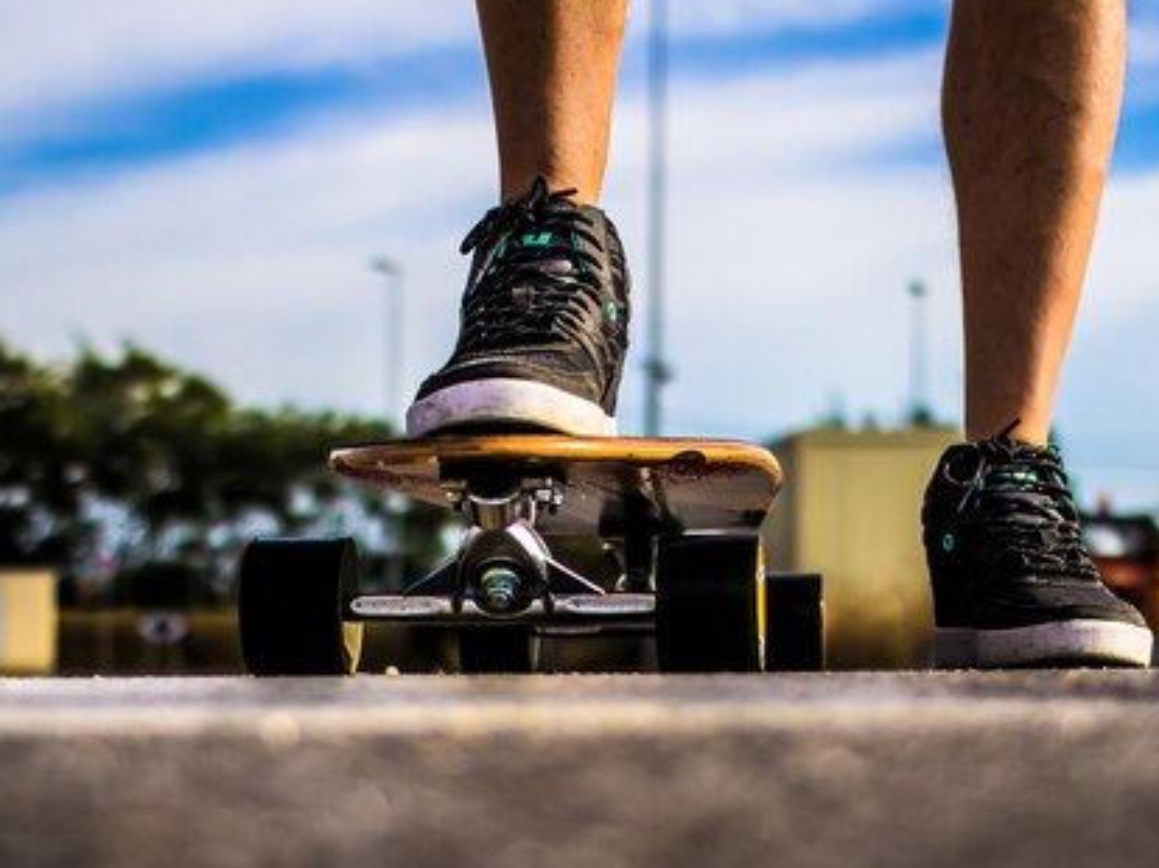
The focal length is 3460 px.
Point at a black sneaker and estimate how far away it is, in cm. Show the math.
Pixel: (536, 323)
Endpoints: (496, 427), (580, 205)
Size in the image = √((580 - 496)² + (427 - 205)²) = 237 px
True size ≈ 11.5 cm
Distance = focal length · true size / size in the image = 3460 · 11.5 / 237 = 167.9 cm
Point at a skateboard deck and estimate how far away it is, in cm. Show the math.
Pixel: (583, 480)
Endpoints: (331, 463), (774, 491)
Size in the image = √((774 - 331)² + (491 - 463)²) = 444 px
True size ≈ 22.9 cm
Distance = focal length · true size / size in the image = 3460 · 22.9 / 444 = 178.5 cm
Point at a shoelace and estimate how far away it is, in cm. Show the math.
Pixel: (533, 273)
Endpoints: (502, 345), (566, 191)
Size in the image = √((566 - 502)² + (345 - 191)²) = 167 px
True size ≈ 8.1 cm
Distance = focal length · true size / size in the image = 3460 · 8.1 / 167 = 167.8 cm
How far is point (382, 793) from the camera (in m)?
0.869
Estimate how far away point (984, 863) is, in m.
0.862
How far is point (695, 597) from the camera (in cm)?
164.3
